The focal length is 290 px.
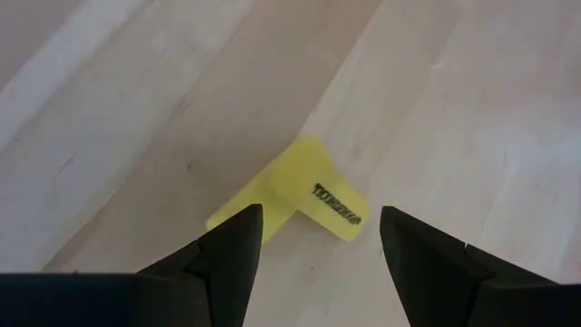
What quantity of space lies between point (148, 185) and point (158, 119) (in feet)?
0.09

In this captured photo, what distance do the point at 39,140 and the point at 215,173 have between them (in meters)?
0.06

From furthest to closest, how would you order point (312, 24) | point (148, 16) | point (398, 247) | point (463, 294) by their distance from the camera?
1. point (312, 24)
2. point (148, 16)
3. point (398, 247)
4. point (463, 294)

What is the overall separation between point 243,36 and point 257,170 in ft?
0.19

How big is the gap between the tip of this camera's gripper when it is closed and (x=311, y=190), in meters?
0.01

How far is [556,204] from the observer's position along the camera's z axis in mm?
221

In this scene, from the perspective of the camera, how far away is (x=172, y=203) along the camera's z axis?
0.12m

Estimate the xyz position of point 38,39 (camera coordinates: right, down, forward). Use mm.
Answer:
(-87, -43, 99)

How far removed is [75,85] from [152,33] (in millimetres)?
34

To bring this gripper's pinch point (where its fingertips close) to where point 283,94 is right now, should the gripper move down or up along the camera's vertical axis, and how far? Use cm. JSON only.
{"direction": "up", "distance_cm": 5.2}

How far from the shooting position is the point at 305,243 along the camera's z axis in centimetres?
13.8

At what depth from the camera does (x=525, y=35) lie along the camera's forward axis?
0.21 m

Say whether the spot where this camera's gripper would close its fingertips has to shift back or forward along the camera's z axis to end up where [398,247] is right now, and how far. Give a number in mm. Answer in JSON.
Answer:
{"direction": "back", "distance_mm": 19}

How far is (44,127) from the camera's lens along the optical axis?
0.10 meters

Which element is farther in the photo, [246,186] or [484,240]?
[484,240]

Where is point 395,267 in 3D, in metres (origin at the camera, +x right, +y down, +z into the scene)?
(0.032, 0.032, 0.093)

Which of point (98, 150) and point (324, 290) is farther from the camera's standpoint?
point (324, 290)

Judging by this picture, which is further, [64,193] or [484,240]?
[484,240]

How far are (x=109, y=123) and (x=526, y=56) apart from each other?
26.1 cm

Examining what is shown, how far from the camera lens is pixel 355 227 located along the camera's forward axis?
0.14 metres

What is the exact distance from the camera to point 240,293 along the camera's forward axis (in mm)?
80

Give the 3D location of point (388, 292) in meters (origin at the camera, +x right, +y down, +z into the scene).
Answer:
(0.051, 0.068, 0.158)

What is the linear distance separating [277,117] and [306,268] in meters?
0.07

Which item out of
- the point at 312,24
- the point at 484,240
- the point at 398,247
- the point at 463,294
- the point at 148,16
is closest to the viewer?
the point at 463,294

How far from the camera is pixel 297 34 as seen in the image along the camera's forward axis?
0.14 metres

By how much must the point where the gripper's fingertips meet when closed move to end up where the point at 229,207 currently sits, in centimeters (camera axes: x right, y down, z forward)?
(-3.6, -0.2, 1.1)

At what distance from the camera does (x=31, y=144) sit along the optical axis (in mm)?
98
